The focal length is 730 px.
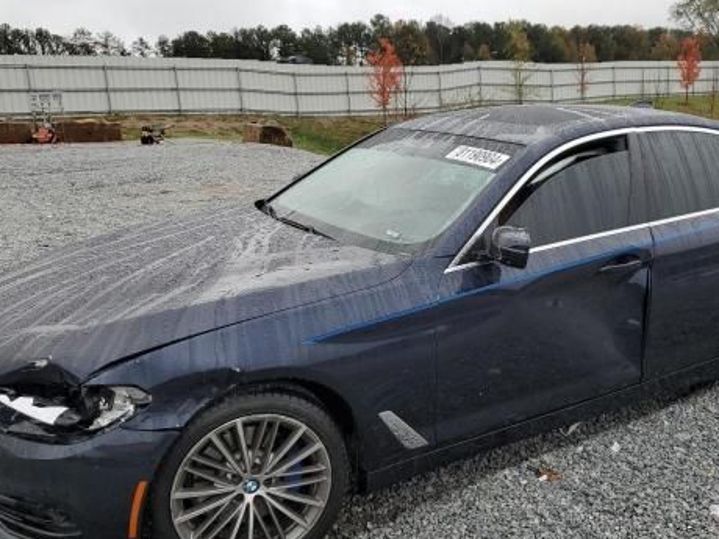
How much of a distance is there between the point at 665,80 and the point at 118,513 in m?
68.1

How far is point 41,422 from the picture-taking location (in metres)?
2.42

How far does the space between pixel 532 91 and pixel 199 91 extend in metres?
26.3

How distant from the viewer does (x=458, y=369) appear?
2.93 meters

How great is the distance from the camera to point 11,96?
116ft

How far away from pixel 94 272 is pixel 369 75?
42997 mm

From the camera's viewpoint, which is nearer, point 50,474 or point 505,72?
point 50,474

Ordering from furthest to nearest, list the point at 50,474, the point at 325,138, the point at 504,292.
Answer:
the point at 325,138
the point at 504,292
the point at 50,474

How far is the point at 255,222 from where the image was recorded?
3751mm

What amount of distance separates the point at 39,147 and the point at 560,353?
19841 millimetres

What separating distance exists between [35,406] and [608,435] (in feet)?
8.64

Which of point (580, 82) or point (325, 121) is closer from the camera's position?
point (325, 121)

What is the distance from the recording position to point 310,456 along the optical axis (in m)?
2.71

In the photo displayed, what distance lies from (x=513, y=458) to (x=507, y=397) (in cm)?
54

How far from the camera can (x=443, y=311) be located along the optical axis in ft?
9.37

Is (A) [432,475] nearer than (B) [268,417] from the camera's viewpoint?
No

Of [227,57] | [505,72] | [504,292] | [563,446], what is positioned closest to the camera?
[504,292]

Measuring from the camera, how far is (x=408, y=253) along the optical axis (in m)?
2.97

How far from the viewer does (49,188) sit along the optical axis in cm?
1287

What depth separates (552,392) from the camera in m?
3.21

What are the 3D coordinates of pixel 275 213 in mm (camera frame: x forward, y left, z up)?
(3869, 432, 293)

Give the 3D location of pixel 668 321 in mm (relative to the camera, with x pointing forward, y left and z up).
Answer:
(3453, -1499, -250)

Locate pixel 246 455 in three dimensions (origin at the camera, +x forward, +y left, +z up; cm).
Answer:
(261, 40, -66)
